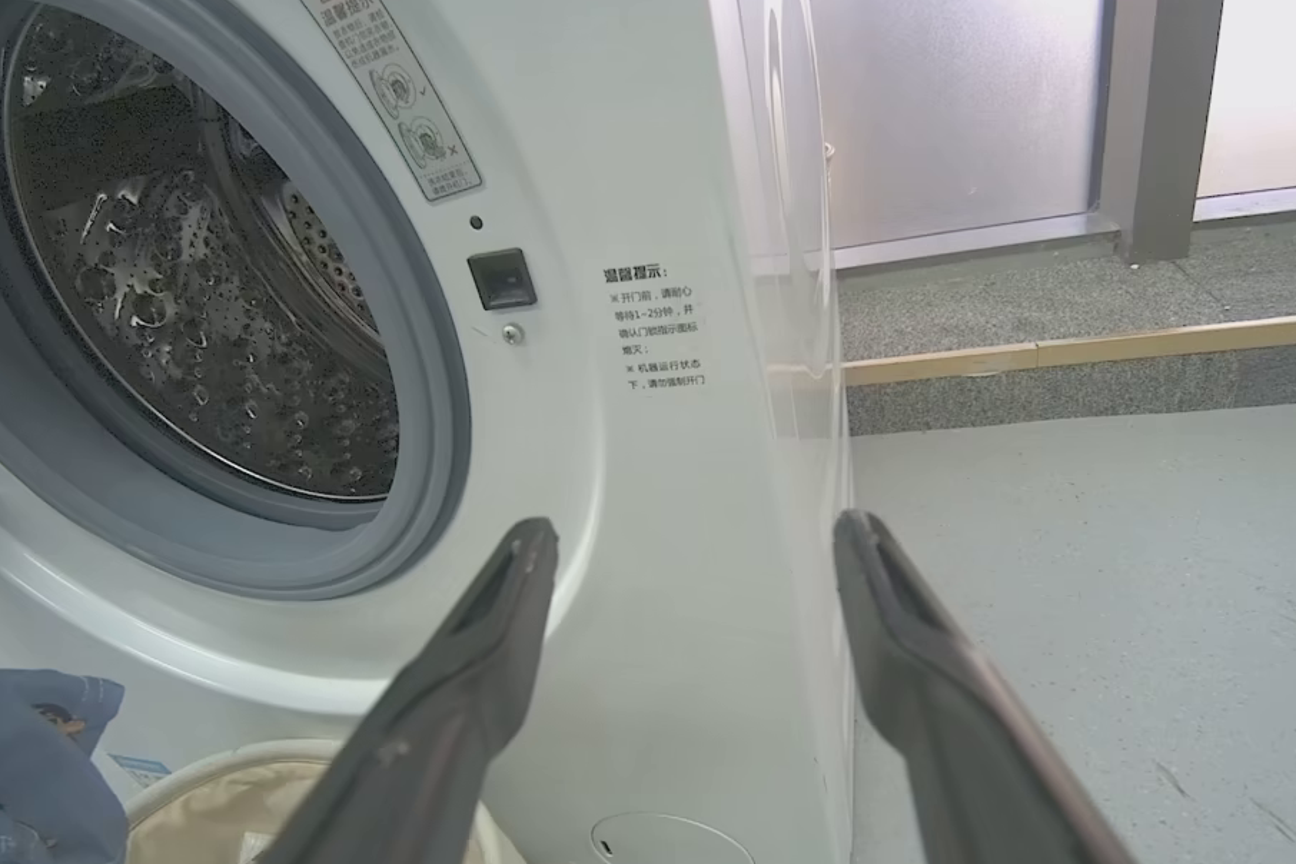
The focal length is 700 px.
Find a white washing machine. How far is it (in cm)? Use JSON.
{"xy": [498, 126], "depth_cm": 22.7}
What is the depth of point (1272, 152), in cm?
103.9
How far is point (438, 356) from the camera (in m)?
0.296
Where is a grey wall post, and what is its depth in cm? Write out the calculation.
Position in the image: (1177, 47)
Edge pixels: (1107, 88), (1210, 95)
Apparent size = sqrt((1210 - 1107)**2 + (95 - 88)**2) = 103 px
Real size ~ 13.6 cm
Distance from the camera = focal length * real size / apparent size = 700 * 13.6 / 103 = 92.4 cm
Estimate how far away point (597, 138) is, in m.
0.220
